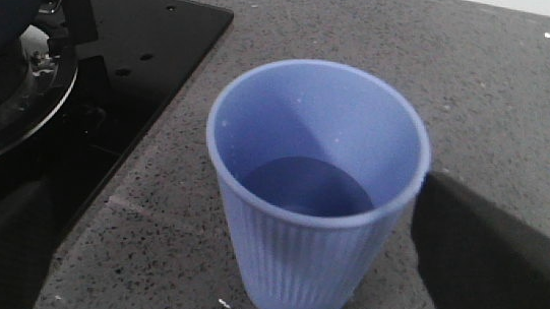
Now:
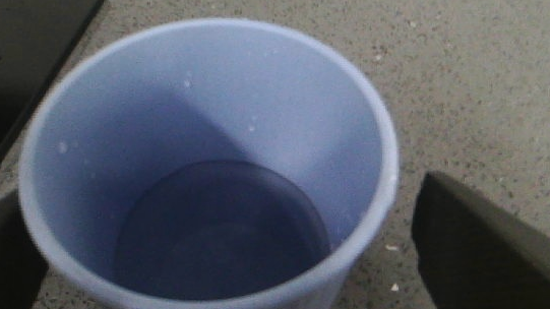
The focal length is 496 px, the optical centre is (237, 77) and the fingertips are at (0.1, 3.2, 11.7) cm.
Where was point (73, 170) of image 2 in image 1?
[228, 137]
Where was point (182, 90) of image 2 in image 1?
[295, 105]
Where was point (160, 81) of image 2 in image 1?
[282, 96]
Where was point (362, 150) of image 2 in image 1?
[408, 162]
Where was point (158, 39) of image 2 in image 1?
[286, 68]
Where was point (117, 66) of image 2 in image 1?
[259, 81]
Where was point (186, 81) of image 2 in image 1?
[299, 99]
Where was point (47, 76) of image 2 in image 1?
[184, 75]
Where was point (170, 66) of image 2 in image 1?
[290, 87]
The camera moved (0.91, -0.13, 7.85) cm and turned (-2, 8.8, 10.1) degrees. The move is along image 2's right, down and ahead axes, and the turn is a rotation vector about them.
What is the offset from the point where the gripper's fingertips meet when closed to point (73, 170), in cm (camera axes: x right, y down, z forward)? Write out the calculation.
Same point in image 1: (228, 137)
Lens distortion: small
With the camera's turn undone = (228, 137) rotated by (2, -8.8, -10.1) degrees = (161, 128)
Disparity in x = 161 - 73 = 88 px
Pixels from centre = 161 - 237 = -76 px
Depth = (focal length × move right - pixels from centre × move ahead) / disparity = (496 × 0.91 - (-76) × 7.85) / 88 = (451.36 - (-596.6)) / 88 = 1047.96 / 88 = 11.9 cm
Right of the camera = (x - centre x) × depth / focal length = (73 - 237) × 11.9 / 496 = -3.9 cm
Down from the camera = (y - centre y) × depth / focal length = (170 - 77) × 11.9 / 496 = 2.2 cm
Offset = (right, down, depth) - fingertips = (-3.9, 2.2, 11.9) - (0.1, 3.2, 11.7) = (-4.0, -1.0, 0.2) cm
Between the fingers? maybe
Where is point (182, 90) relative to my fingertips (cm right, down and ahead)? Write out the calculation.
Same point in image 1: (295, 105)
Lens distortion: small
With the camera's turn undone = (295, 105) rotated by (2, -8.8, -10.1) degrees = (221, 84)
Disparity in x = 221 - 182 = 39 px
Pixels from centre = 221 - 237 = -16 px
Depth = (focal length × move right - pixels from centre × move ahead) / disparity = (496 × 0.91 - (-16) × 7.85) / 39 = (451.36 - (-125.6)) / 39 = 576.96 / 39 = 14.8 cm
Right of the camera = (x - centre x) × depth / focal length = (182 - 237) × 14.8 / 496 = -1.6 cm
Down from the camera = (y - centre y) × depth / focal length = (90 - 77) × 14.8 / 496 = 0.4 cm
Offset = (right, down, depth) - fingertips = (-1.6, 0.4, 14.8) - (0.1, 3.2, 11.7) = (-1.7, -2.8, 3.1) cm
Between the fingers? no
